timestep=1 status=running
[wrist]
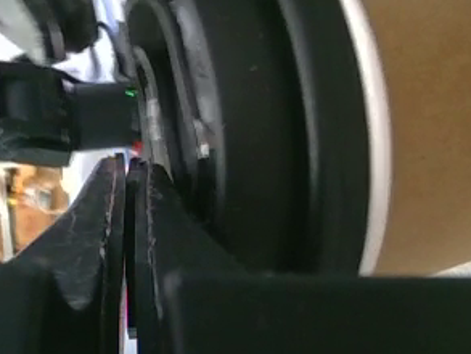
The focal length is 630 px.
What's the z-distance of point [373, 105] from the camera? 9.9 centimeters
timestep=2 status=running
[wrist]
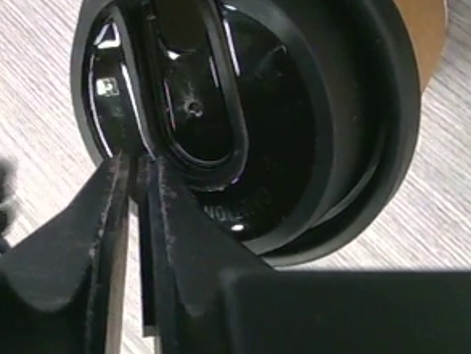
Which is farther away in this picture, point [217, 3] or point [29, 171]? point [29, 171]
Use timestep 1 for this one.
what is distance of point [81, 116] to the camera 53.8 centimeters
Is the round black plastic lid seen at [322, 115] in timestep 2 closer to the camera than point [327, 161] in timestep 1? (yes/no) no
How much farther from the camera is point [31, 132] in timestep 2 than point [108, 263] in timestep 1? 25.2 centimeters
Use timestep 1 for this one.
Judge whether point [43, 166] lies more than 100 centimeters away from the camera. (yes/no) no
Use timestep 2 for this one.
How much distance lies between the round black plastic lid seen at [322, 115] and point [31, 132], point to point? 25.3 centimeters
